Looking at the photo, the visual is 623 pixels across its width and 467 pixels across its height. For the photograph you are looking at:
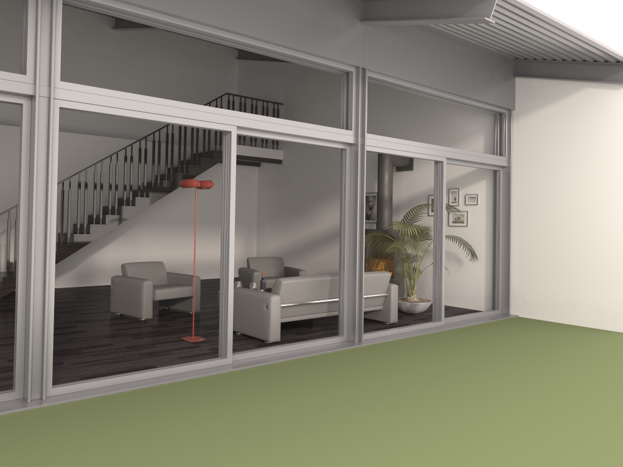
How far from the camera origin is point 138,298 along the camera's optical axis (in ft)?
23.4

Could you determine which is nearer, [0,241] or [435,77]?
[435,77]

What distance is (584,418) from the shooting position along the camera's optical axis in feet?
12.3

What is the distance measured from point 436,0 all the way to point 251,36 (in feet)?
6.04

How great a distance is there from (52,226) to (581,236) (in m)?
6.48

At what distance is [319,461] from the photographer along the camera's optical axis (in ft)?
9.90

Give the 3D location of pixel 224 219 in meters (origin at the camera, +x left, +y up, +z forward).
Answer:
(0.81, -0.07, 5.02)

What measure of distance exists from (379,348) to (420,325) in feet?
3.80

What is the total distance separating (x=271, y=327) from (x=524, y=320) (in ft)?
12.9

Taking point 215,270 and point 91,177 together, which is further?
point 215,270

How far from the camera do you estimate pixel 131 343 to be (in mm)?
5816

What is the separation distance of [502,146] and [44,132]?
20.8 feet

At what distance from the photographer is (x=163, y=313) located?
25.3ft

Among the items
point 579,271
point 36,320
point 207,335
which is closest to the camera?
point 36,320

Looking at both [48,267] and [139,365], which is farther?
[139,365]

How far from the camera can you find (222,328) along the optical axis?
5.00m

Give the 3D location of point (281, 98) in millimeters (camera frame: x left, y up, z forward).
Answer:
(704, 2662, 12601)

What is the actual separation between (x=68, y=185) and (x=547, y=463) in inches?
384

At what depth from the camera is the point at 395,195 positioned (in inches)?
387

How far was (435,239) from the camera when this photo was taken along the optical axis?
7.11m

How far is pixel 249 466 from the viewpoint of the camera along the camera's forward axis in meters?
2.93

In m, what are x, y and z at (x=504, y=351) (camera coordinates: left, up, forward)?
(-2.06, -1.48, 5.74)

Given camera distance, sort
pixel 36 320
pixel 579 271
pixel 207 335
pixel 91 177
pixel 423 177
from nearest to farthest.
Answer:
pixel 36 320 → pixel 207 335 → pixel 579 271 → pixel 423 177 → pixel 91 177
